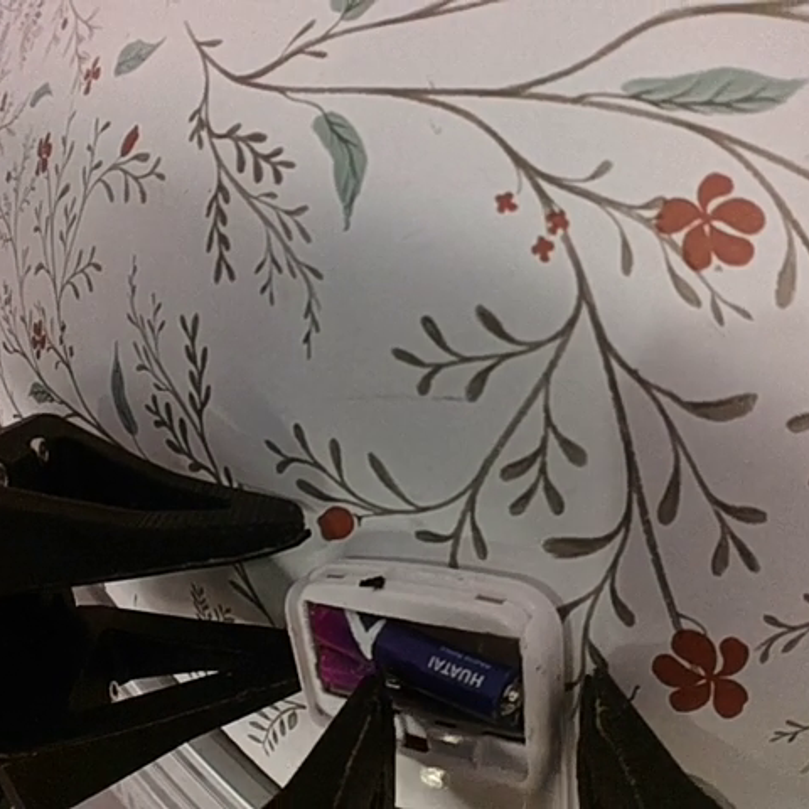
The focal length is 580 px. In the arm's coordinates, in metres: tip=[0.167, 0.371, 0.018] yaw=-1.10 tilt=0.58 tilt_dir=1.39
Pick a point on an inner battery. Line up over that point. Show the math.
Inner battery: pixel (457, 678)
Where the gripper would land: (484, 695)
Gap right in the picture ≈ -0.003 m
Gap up in the picture ≈ 0.006 m
Picture right, in the arm's axes = (cos(yaw), sin(yaw)) = (cos(-1.10), sin(-1.10)) = (0.454, -0.891)
Picture up, in the arm's axes = (-sin(yaw), cos(yaw)) = (0.891, 0.454)
Move = gap right × picture right + gap up × picture up = -0.003 × (0.454, -0.891) + 0.006 × (0.891, 0.454) = (0.004, 0.005) m
New position = tip + move = (0.167, 0.371) + (0.004, 0.005) = (0.171, 0.376) m
Length of the move = √(0.004² + 0.005²) = 0.006 m
Lined up before the move (within 0.02 m)? 0.006 < 0.02, so yes
